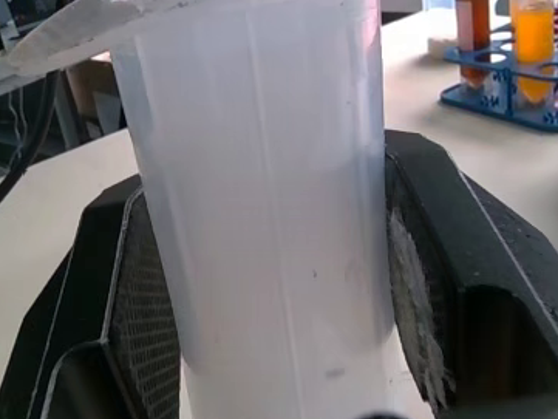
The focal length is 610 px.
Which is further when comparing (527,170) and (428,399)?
(527,170)

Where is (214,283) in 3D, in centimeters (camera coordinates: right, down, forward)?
(-0.9, 1.0, 8.3)

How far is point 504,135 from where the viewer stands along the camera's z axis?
53.3 cm

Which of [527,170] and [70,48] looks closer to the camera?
[70,48]

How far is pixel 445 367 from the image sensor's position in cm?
7.0

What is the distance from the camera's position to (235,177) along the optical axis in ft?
0.24

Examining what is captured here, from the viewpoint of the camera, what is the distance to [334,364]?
91 mm

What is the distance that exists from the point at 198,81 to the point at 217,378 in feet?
0.15

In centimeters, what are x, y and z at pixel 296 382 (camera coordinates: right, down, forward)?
(0.2, 2.5, 9.1)

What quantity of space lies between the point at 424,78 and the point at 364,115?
626 mm

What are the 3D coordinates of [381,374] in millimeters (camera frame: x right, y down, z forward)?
(15, 24, 94)

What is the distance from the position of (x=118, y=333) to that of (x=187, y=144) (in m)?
0.02

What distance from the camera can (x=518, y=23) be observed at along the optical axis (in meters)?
0.53

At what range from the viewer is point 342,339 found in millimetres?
89

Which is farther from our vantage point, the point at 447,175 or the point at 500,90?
the point at 500,90

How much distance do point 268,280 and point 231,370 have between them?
0.055 ft

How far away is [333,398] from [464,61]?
524mm

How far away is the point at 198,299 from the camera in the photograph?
0.277ft

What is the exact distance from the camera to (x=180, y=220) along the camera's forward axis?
3.08 inches

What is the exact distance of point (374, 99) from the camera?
79 millimetres
